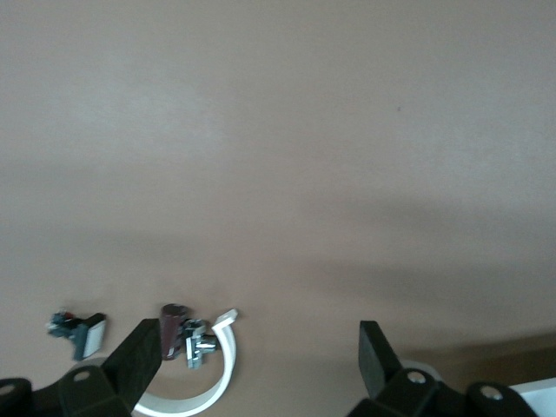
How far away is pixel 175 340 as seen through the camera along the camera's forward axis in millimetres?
402

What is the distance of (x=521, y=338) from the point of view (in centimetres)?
41.7

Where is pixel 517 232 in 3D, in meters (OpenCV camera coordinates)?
(0.281, 0.024, 0.396)

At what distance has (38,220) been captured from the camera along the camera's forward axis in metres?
0.405

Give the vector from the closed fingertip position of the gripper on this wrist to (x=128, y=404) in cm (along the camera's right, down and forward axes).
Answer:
(-4.5, 0.8, -4.2)

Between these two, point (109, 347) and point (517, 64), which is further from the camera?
point (109, 347)

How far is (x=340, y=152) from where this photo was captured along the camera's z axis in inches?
15.18

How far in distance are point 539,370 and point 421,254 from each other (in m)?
0.219

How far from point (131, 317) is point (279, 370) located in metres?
0.199

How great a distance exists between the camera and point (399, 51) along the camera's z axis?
367 millimetres

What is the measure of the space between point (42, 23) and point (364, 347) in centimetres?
46.1

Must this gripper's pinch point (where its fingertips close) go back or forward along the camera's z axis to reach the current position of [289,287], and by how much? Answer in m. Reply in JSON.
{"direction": "forward", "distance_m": 0.248}

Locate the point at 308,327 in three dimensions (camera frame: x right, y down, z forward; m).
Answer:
(0.035, 0.144, 0.419)

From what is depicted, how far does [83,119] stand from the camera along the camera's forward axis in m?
0.385

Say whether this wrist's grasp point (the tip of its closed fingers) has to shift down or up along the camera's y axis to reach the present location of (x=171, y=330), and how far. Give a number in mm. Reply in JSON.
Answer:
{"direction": "down", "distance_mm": 79}

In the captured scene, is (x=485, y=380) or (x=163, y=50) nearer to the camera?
(x=163, y=50)

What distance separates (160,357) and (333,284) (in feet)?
0.935

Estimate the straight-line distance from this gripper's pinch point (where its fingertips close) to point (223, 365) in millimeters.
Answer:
304

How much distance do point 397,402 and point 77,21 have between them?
459 mm

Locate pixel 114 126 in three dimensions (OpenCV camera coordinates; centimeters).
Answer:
(-19.2, -9.9, 38.6)

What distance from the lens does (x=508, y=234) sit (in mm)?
397

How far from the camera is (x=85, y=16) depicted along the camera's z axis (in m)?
0.367

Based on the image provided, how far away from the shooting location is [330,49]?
36.8cm

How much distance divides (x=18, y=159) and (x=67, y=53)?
5.39 inches

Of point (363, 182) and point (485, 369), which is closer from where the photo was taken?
point (363, 182)
